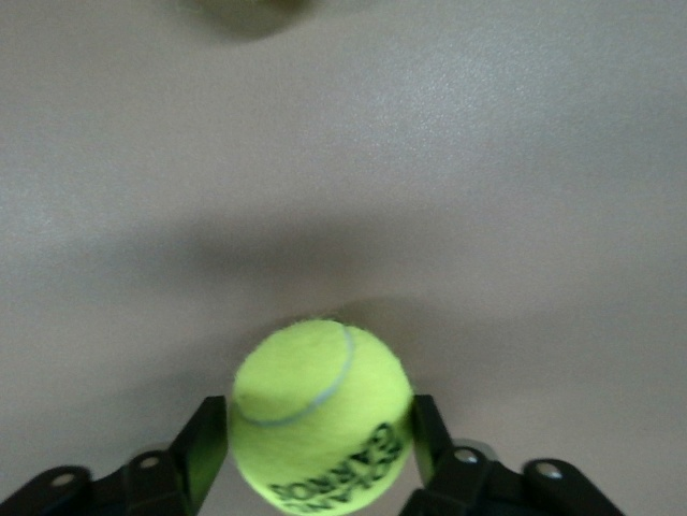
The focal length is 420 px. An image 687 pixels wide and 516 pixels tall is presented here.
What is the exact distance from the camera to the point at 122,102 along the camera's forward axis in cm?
16.4

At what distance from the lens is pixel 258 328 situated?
0.587 feet

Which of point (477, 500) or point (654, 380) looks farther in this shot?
point (654, 380)

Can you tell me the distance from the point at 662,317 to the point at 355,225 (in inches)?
5.27

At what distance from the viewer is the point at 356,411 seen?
0.399 feet

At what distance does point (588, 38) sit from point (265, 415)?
0.575 ft

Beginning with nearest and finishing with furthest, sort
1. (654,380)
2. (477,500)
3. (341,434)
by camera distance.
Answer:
1. (477,500)
2. (341,434)
3. (654,380)

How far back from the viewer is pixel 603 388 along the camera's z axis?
7.03 inches

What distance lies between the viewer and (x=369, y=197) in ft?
0.548

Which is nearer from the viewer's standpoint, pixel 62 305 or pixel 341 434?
pixel 341 434

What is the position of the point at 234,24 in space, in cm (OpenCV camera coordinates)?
(-4.2, -9.0, 15.7)

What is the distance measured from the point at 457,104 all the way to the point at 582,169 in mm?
55

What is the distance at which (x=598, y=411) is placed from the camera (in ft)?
0.592

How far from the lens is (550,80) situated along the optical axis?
0.513ft

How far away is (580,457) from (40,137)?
0.882ft

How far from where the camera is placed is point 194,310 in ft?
0.585

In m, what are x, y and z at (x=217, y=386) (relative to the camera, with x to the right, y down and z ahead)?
(-0.057, 0.056, 0.185)
